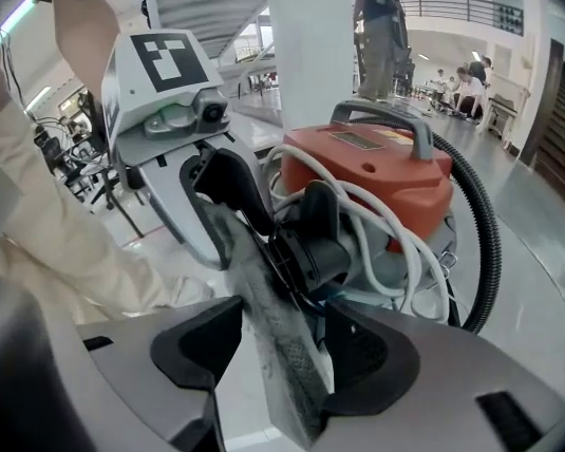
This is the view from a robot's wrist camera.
- the surface at <175, 218> observed depth: 0.100 m
- the surface at <307, 111> camera range: 0.576 m
- depth to the surface at <172, 194>: 0.100 m
